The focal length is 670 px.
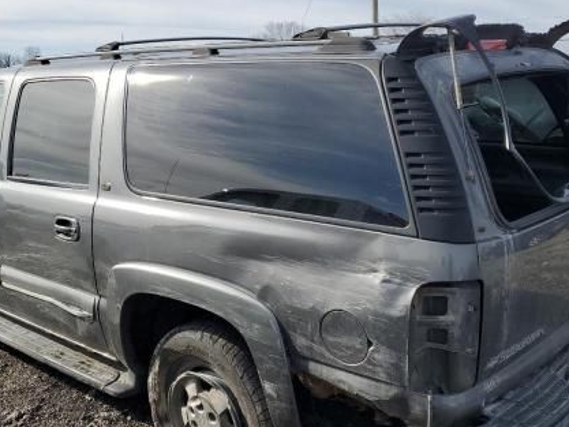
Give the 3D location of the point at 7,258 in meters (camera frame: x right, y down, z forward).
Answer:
(-1.59, 0.26, 3.79)

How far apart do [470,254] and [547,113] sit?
1.71 meters

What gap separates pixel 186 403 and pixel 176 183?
103 cm

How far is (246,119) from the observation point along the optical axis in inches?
109

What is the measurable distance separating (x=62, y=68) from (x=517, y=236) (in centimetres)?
255

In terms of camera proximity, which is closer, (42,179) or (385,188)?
(385,188)

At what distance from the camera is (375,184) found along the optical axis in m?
2.34

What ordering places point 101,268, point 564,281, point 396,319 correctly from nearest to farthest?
point 396,319
point 564,281
point 101,268

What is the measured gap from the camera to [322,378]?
2.42 metres

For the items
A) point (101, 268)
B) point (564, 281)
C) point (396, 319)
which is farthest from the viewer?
point (101, 268)

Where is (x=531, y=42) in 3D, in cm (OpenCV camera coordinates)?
(111, -77, 309)

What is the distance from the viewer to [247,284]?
2598 mm

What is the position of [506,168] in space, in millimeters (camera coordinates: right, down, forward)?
(949, -190, 2893)

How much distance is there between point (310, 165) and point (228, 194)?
1.33 feet

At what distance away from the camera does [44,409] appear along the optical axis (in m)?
3.73

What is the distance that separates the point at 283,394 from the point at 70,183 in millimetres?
1627

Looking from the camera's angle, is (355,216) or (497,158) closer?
(355,216)

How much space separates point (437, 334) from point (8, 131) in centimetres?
280

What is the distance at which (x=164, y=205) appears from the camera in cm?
294

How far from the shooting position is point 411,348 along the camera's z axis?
2.18 metres

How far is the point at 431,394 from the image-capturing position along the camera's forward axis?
7.26 feet

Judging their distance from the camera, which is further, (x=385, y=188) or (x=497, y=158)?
(x=497, y=158)

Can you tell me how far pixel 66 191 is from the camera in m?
3.39
